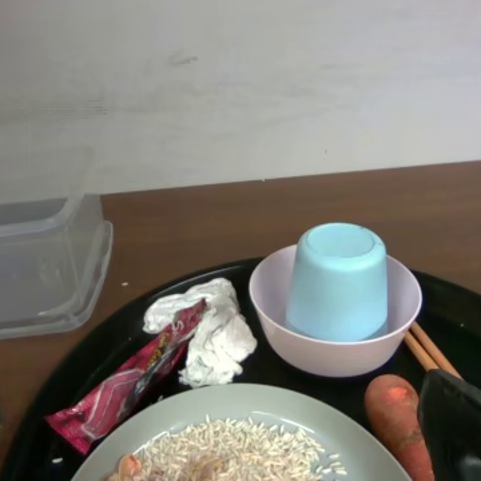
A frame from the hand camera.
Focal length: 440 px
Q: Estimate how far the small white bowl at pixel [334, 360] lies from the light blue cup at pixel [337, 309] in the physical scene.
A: 1.3 inches
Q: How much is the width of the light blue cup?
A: It's about 2.4 inches across.
